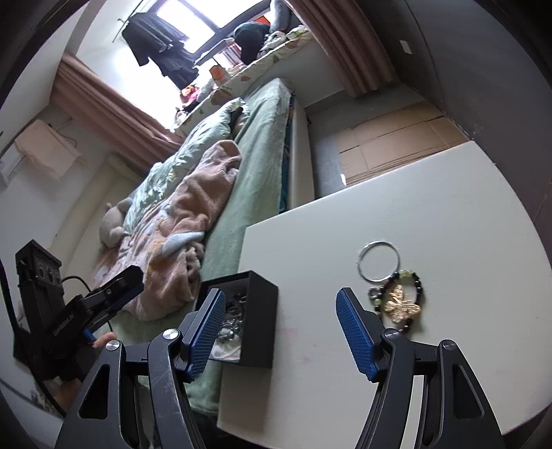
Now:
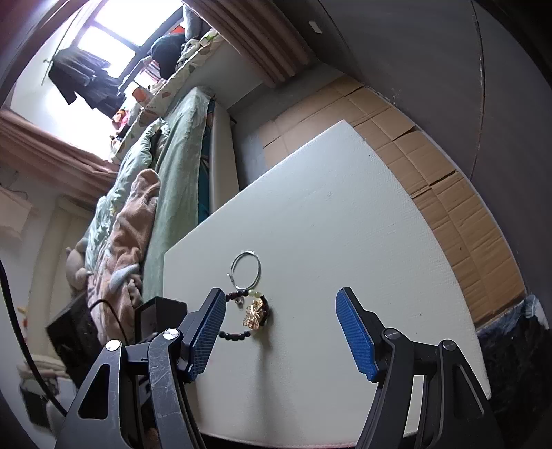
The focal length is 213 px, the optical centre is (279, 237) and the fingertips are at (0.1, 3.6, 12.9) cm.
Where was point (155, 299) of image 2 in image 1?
[250, 273]
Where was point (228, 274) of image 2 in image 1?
[355, 262]
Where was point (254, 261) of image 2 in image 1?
[391, 252]
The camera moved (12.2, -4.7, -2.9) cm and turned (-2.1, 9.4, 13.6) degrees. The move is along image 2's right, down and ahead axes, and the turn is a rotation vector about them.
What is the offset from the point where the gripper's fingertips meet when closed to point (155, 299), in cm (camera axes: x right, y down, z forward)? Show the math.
Match in image 1: (250, 273)
Lens distortion: too large to triangulate
Depth ~ 27.3 cm
Right of the camera ~ -18.7 cm
Down from the camera ~ 9.4 cm
From the fingertips = (right, down, depth) - fingertips = (-18.7, 9.4, 27.3) - (0.1, 3.6, 12.9) = (-18.8, 5.8, 14.4) cm
Is that point where the fingertips would close? no
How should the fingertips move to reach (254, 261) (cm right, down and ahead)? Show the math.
Match in image 1: (391, 252)
Lens distortion: too large to triangulate
Depth ~ 26.8 cm
Right of the camera = (x - centre x) * depth / focal length = (254 - 279) * 26.8 / 213 = -3.1 cm
Down from the camera = (y - centre y) * depth / focal length = (261 - 237) * 26.8 / 213 = 3.0 cm
From the fingertips = (right, down, depth) - fingertips = (-3.1, 3.0, 26.8) - (0.1, 3.6, 12.9) = (-3.2, -0.6, 13.9) cm
Is that point where the fingertips would close? no
